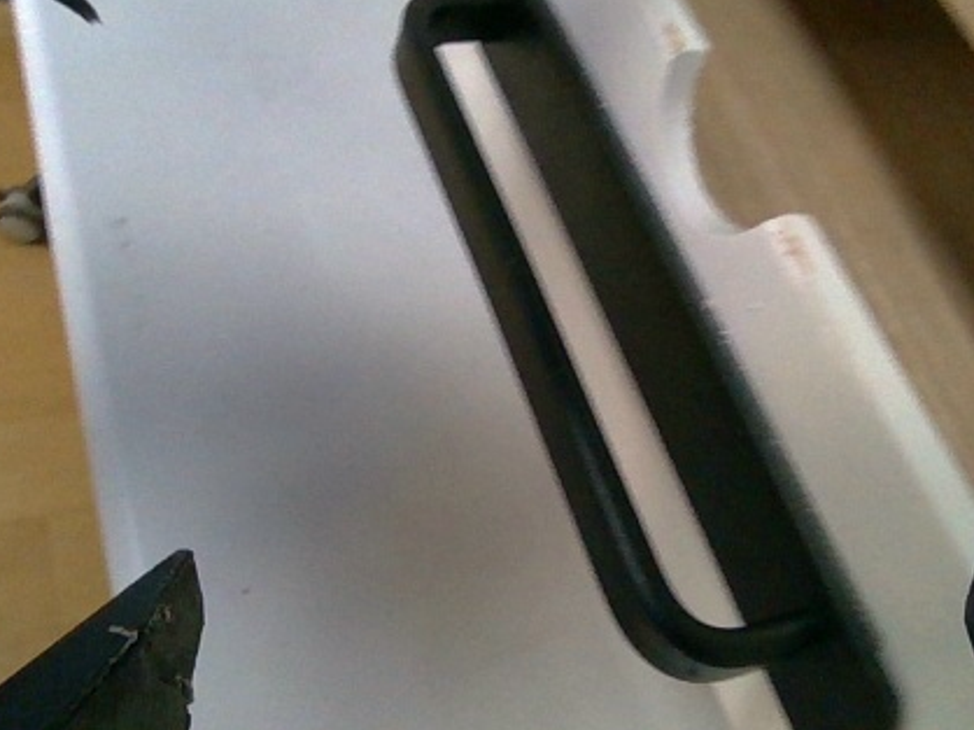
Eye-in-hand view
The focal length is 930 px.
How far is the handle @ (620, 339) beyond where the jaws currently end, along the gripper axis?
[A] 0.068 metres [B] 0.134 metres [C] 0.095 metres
C
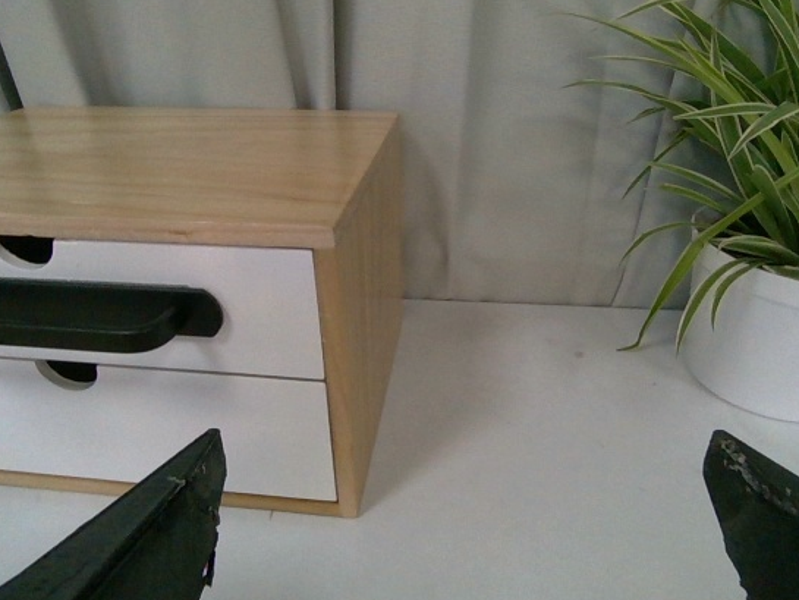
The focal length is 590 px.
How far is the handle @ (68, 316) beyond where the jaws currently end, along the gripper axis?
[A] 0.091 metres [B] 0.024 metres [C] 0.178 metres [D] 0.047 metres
C
